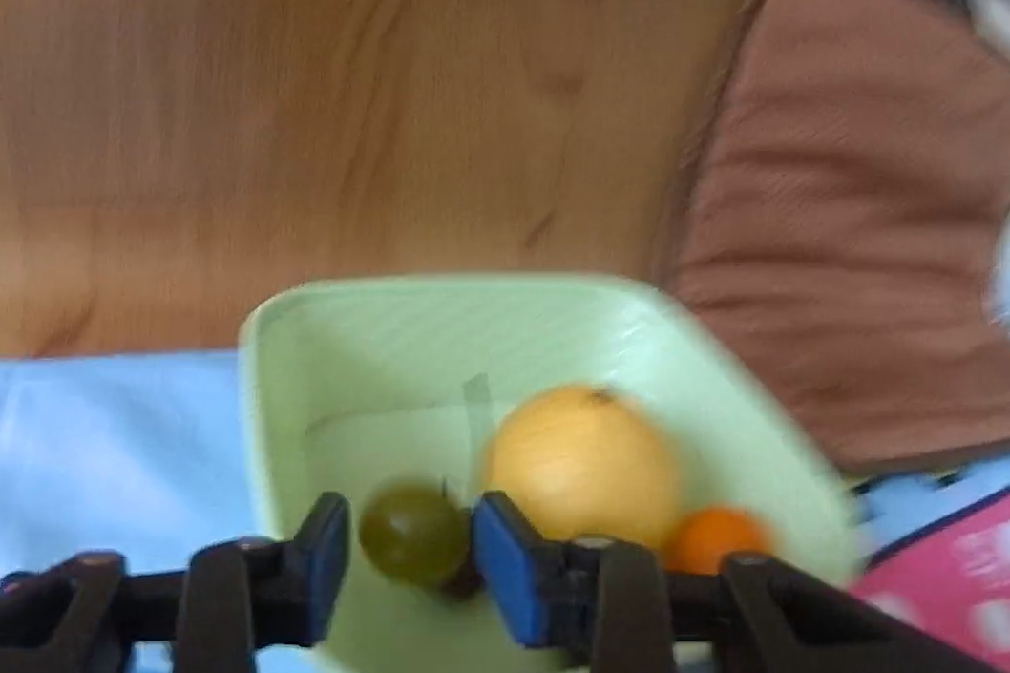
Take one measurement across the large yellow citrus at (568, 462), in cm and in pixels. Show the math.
Actual span ≈ 6.0 cm
Edges: (486, 454), (679, 473)
Span in pixels = √((679 − 486)² + (473 − 454)²) = 194 px
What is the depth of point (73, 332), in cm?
29.9
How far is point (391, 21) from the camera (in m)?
0.278
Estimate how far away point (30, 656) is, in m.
0.063
